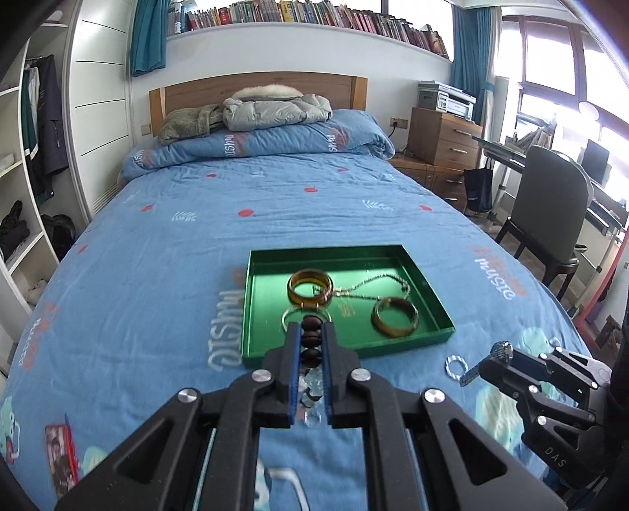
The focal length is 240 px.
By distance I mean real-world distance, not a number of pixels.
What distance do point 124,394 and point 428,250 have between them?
2.127 ft

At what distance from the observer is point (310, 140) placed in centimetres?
116.3

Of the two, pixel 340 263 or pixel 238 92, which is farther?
pixel 238 92

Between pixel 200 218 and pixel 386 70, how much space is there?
180.0 centimetres

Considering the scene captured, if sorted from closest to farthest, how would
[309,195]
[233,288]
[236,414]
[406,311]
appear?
[236,414], [406,311], [233,288], [309,195]

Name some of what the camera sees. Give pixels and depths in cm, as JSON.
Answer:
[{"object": "blue printed bedspread", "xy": [165, 251], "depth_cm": 47.1}]

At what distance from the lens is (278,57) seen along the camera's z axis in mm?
1196

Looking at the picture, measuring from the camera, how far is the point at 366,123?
4.106ft

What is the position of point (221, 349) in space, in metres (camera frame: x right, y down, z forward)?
(-0.123, 0.116, 0.302)

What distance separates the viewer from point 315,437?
0.727ft

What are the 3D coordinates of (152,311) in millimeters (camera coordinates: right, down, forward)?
(-269, 79, 341)

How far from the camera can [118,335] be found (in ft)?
0.962

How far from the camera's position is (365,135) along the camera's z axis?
3.973 feet

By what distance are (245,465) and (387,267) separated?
0.448 m

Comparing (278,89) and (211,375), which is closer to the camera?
(211,375)

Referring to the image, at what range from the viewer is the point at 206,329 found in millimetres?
326

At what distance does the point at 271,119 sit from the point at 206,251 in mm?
923

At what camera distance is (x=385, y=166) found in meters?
1.146
